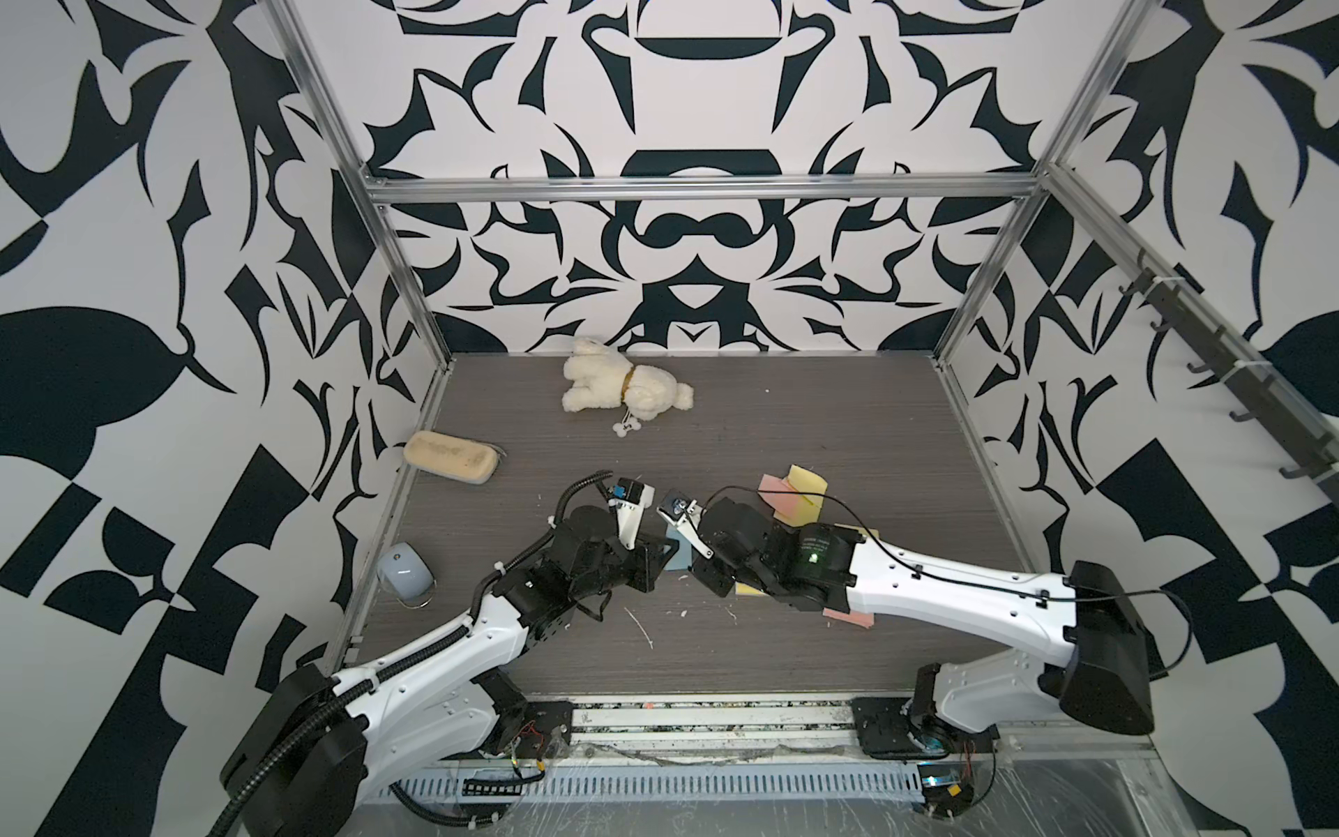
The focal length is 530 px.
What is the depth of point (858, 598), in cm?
50.5
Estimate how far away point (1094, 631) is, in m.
0.467
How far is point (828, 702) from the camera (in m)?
0.785
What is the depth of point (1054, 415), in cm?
92.0
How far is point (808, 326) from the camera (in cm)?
121.9
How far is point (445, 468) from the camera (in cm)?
100.6
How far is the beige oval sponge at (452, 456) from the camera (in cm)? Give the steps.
Real size ≈ 19.0 cm
Endpoints: (405, 443), (498, 469)
Apparent size = sqrt((498 - 405)^2 + (469 - 443)^2) = 97 px
Distance from the camera = focal length * real size / apparent size = 530 * 19.0 / 97 = 103.8 cm
